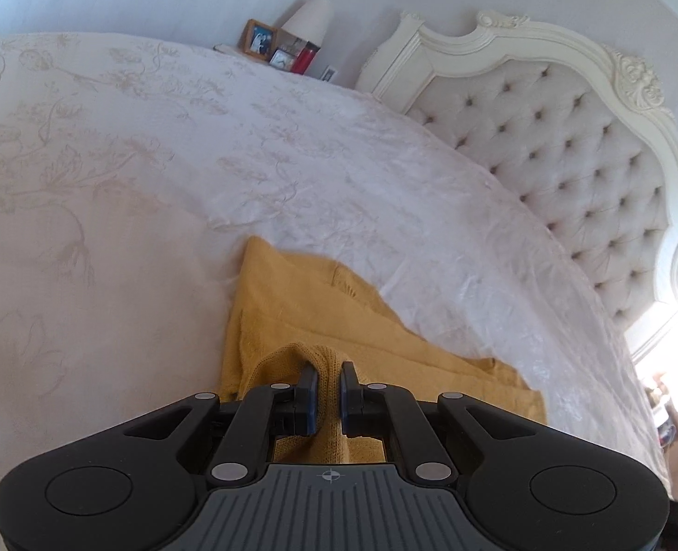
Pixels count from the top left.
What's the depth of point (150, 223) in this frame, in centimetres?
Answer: 23.3
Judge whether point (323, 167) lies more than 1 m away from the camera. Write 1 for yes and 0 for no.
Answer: 0
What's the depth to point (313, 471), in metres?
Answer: 0.060
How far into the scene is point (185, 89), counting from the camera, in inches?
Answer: 16.5
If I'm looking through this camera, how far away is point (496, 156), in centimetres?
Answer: 114.4
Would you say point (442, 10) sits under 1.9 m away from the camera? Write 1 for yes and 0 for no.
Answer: 1
